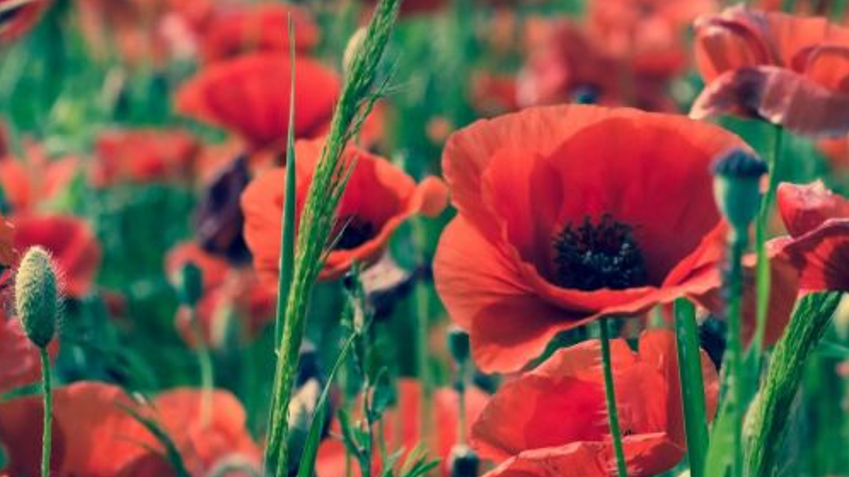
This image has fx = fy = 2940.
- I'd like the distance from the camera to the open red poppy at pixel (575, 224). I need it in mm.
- 648 millimetres
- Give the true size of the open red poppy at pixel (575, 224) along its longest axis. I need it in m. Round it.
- 0.07 metres
